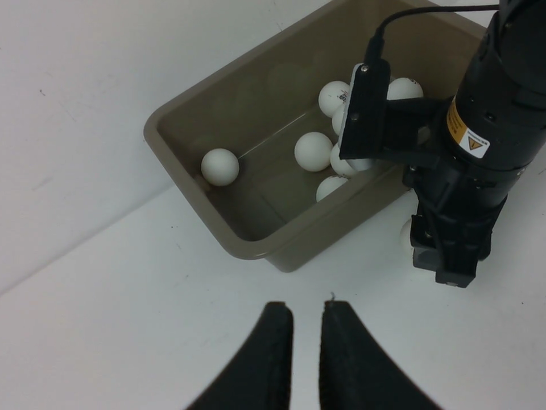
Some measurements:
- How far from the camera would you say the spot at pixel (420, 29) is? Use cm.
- about 51.4 cm
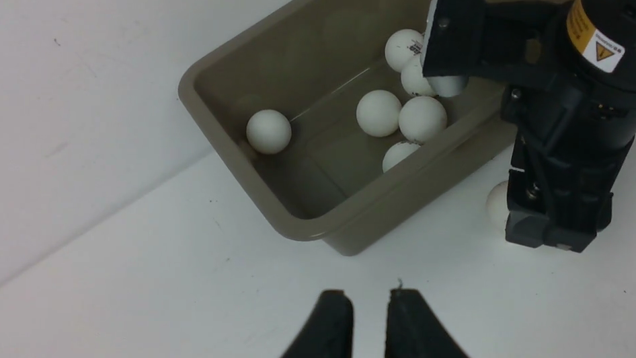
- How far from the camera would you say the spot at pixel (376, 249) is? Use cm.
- about 46.5 cm
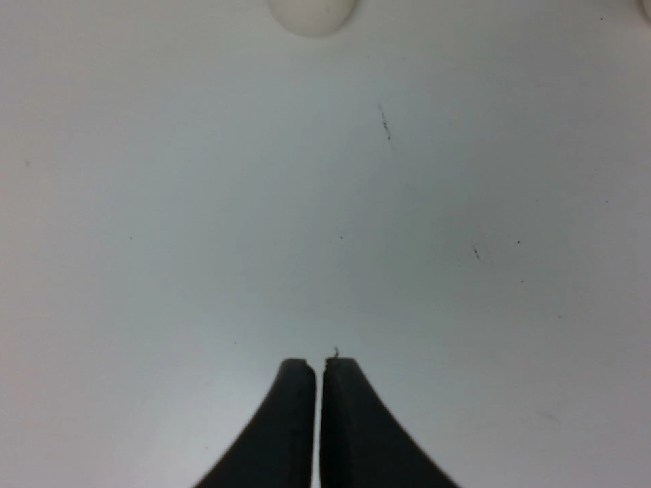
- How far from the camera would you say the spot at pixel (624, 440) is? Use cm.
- about 26.7 cm
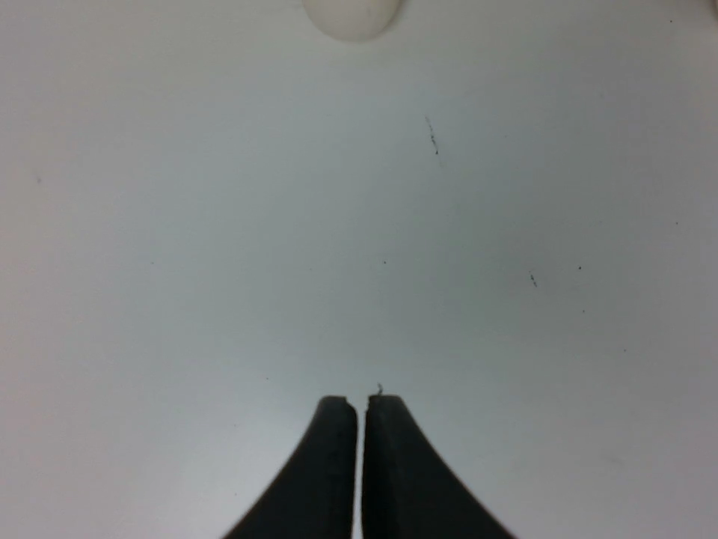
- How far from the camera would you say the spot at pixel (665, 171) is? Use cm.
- about 27.9 cm
